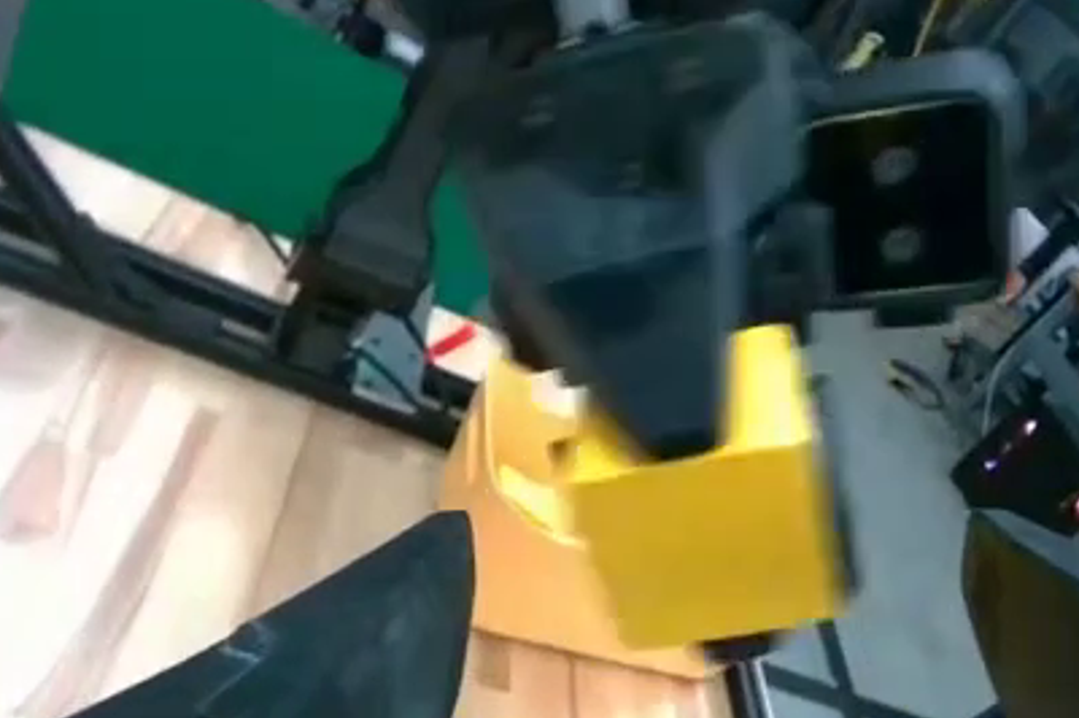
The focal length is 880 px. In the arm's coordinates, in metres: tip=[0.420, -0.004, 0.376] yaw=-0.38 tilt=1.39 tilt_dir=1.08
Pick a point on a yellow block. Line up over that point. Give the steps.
Yellow block: pixel (702, 500)
Spot straight below the gripper: (742, 556)
Gap right in the picture ≈ -0.008 m
Gap up in the picture ≈ 0.002 m
Picture right, in the arm's axes = (cos(yaw), sin(yaw)) = (cos(-0.38), sin(-0.38)) = (0.929, -0.371)
Picture up, in the arm's axes = (-sin(yaw), cos(yaw)) = (0.371, 0.929)
Move = gap right × picture right + gap up × picture up = -0.008 × (0.929, -0.371) + 0.002 × (0.371, 0.929) = (-0.007, 0.005) m
Goal = tip + move = (0.420, -0.004) + (-0.007, 0.005) = (0.413, 0.001) m
Length of the move = √((-0.007)² + 0.005²) = 0.009 m
Lined up before moving (within 0.02 m)? 0.009 < 0.02, so yes
